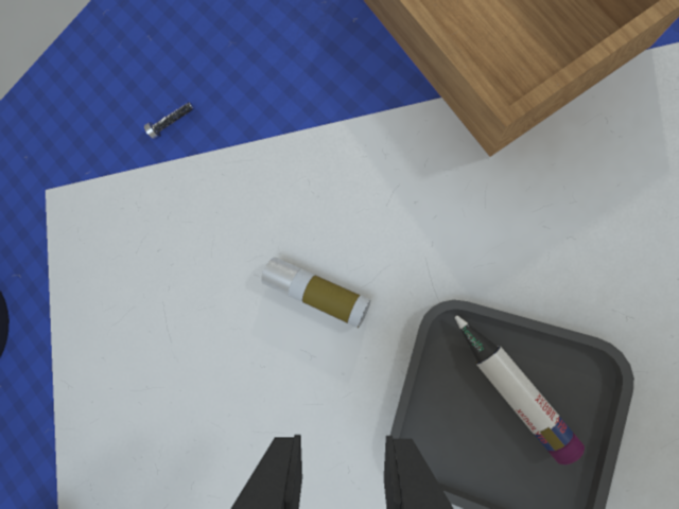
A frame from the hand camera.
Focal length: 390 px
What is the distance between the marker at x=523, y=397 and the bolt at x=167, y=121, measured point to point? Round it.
28 cm

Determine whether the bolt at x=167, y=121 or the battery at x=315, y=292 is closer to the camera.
the battery

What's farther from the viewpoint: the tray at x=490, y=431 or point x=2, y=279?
point x=2, y=279

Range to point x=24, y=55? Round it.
133 cm

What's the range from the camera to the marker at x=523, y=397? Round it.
20 cm

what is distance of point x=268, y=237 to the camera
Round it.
25 cm

